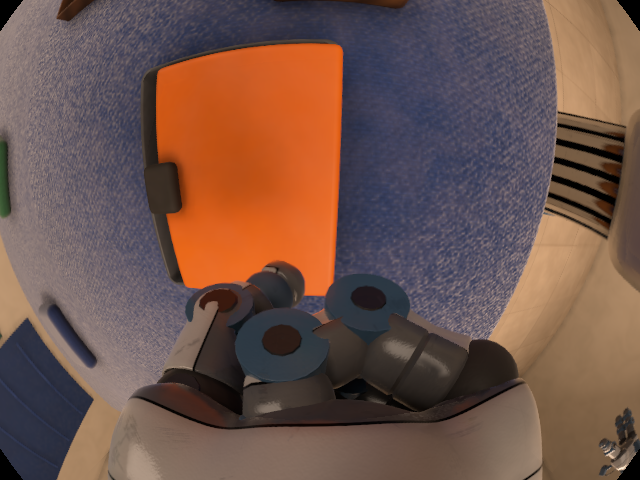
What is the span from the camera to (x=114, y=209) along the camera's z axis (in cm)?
20.0

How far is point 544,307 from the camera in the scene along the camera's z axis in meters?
1.338

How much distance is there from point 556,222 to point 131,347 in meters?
2.164

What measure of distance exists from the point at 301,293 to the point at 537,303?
2301 mm

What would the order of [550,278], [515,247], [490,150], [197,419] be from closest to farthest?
[197,419] < [490,150] < [515,247] < [550,278]

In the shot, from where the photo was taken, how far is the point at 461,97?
0.515 ft

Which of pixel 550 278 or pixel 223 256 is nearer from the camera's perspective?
pixel 223 256

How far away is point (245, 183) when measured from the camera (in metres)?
0.138

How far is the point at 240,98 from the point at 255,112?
0.014m

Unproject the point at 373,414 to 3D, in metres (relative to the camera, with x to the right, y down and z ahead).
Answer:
(0.009, 0.029, 0.030)

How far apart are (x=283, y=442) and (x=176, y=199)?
6.02 inches

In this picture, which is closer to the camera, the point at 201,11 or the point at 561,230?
the point at 201,11

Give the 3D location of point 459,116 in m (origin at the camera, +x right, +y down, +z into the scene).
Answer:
(0.130, -0.115, 0.165)

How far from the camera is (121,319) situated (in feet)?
0.924

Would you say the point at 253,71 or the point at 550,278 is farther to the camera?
the point at 550,278

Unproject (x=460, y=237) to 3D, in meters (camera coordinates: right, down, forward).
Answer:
(0.152, -0.003, 0.217)

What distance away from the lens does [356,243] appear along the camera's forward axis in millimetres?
219

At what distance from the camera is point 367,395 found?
2.42 inches

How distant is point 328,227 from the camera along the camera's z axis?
0.496 ft

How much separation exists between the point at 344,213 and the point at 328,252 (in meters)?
0.060

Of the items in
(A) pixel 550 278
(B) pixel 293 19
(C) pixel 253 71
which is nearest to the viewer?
(C) pixel 253 71

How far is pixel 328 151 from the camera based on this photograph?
5.14 inches

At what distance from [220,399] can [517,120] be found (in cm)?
31.4
